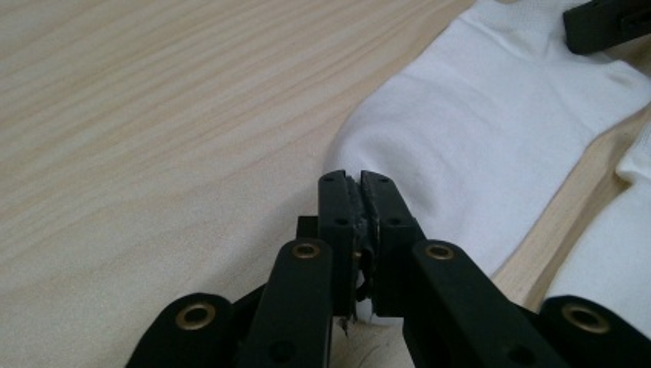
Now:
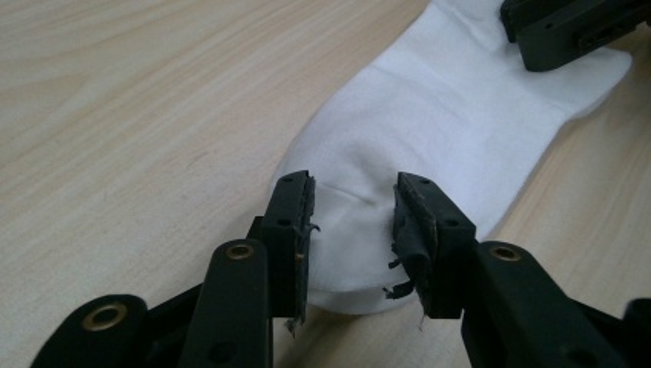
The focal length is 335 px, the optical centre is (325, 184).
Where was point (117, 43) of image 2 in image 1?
[254, 171]
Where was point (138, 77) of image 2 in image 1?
[282, 221]
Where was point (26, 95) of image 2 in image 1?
[158, 248]
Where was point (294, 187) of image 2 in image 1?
on the gripper
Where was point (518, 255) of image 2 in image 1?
on the gripper
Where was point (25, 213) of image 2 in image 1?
out of view
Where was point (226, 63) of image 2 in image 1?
hidden
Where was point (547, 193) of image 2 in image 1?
out of view
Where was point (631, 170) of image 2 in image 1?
out of view
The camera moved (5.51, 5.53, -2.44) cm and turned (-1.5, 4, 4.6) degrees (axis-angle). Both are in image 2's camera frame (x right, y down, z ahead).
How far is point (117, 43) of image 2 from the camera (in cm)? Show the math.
In image 1: (254, 171)
Lens distortion: small
With the camera's turn undone = (254, 171) rotated by (1.5, -4, -4.6) degrees = (228, 169)
Disparity in y = 169 - 43 = 126 px
Pixels from centre = 169 - 184 = -15 px
Depth = (focal length · move down - pixels from centre · move ahead) / disparity = (335 · 5.53 - (-15) · (-2.44)) / 126 = (1852.55 - 36.6) / 126 = 1815.95 / 126 = 14.4 cm
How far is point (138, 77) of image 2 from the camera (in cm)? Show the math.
In image 1: (282, 221)
Lens distortion: small
With the camera's turn undone = (282, 221) rotated by (1.5, -4, -4.6) degrees = (261, 217)
Disparity in y = 217 - 77 = 140 px
Pixels from centre = 217 - 184 = 33 px
Depth = (focal length · move down - pixels from centre · move ahead) / disparity = (335 · 5.53 - 33 · (-2.44)) / 140 = (1852.55 - (-80.52)) / 140 = 1933.07 / 140 = 13.8 cm
